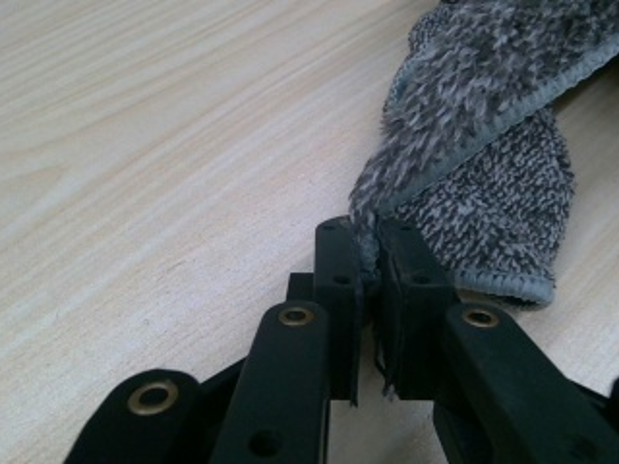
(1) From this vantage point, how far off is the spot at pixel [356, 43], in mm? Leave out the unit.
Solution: 169
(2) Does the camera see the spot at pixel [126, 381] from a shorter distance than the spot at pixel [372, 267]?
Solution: yes
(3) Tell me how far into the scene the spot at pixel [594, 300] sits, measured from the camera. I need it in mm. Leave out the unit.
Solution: 107
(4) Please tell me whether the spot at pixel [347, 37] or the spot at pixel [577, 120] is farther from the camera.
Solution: spot at pixel [347, 37]
